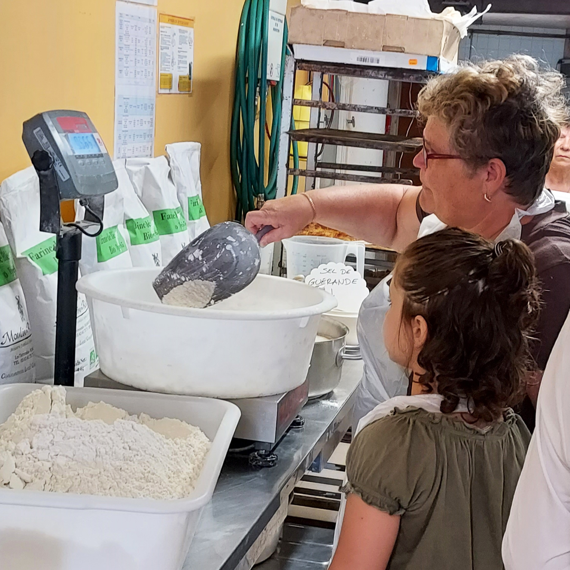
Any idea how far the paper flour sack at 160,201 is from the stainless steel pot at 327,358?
61.1 cm.
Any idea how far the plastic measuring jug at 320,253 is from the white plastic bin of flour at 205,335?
112.8 cm.
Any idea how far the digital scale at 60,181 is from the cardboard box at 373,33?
143.0 cm.
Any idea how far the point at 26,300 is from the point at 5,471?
54.3 cm.
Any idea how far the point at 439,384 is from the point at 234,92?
168.7 cm.
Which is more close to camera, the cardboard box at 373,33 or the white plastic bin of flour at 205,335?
The white plastic bin of flour.
